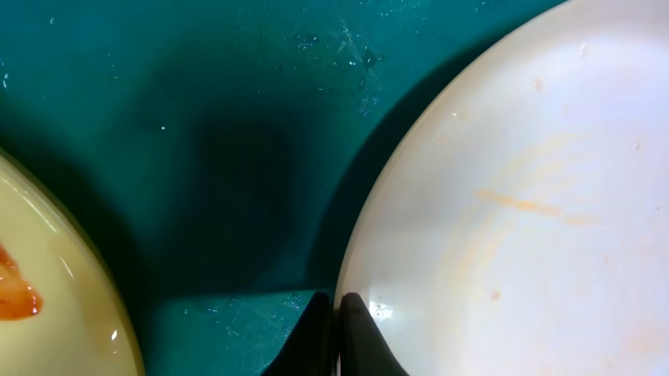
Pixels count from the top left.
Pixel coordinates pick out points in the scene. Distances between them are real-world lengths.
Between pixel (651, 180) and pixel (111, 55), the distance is 16.7 cm.
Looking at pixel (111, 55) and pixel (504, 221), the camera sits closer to pixel (111, 55).
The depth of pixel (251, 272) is 10.2 cm.
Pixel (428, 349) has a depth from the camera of 11.0 cm.
